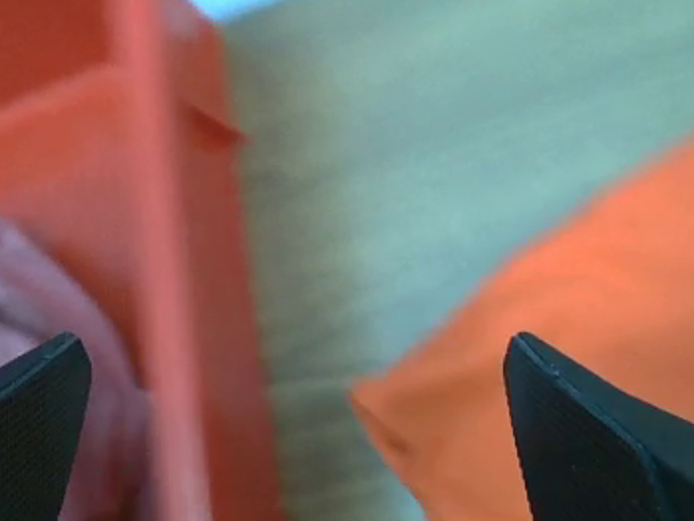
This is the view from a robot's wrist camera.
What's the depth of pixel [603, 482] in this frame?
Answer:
10.0 centimetres
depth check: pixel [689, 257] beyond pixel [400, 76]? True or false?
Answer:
false
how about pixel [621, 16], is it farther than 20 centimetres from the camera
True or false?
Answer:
true
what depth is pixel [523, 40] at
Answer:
27.0 centimetres
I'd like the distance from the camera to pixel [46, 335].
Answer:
22.1 centimetres
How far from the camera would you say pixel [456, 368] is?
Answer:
23.9 centimetres
